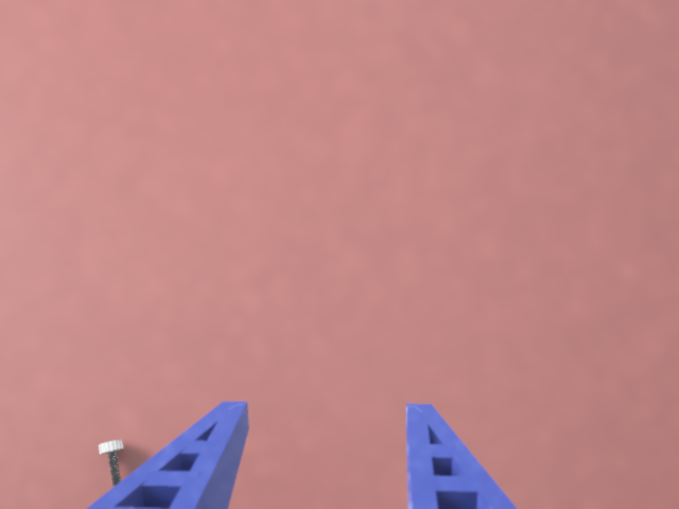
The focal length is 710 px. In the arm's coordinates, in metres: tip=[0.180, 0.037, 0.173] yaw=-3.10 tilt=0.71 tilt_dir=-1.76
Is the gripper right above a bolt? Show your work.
Bolt: pixel (112, 459)
Where the gripper would land, going straight down: (283, 462)
Offset right in the image ≈ -0.052 m
Offset up in the image ≈ -0.002 m
Image right, in the arm's axes = (cos(yaw), sin(yaw)) = (cos(-3.10), sin(-3.10)) = (-0.999, -0.042)
Image up, in the arm's axes = (-sin(yaw), cos(yaw)) = (0.042, -0.999)
Move = offset right · image right + offset up · image up = -0.052 · (-0.999, -0.042) + (-0.002) · (0.042, -0.999) = (0.052, 0.004) m
Goal = tip + move = (0.180, 0.037) + (0.052, 0.004) = (0.232, 0.041) m
Length of the move = √(0.052² + 0.004²) = 0.052 m
Lined up (within 0.02 m)? 0.052 ≥ 0.02, so no
